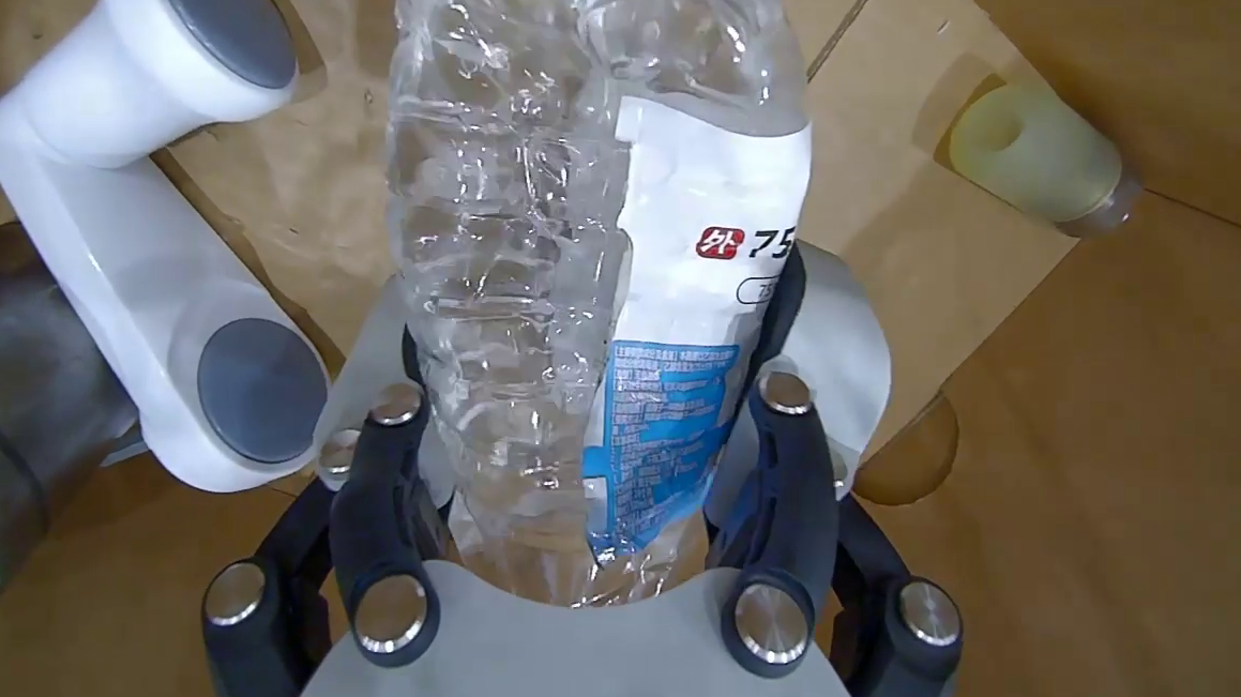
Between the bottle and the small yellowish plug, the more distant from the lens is the small yellowish plug.
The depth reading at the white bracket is 101mm.
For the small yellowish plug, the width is 26mm.
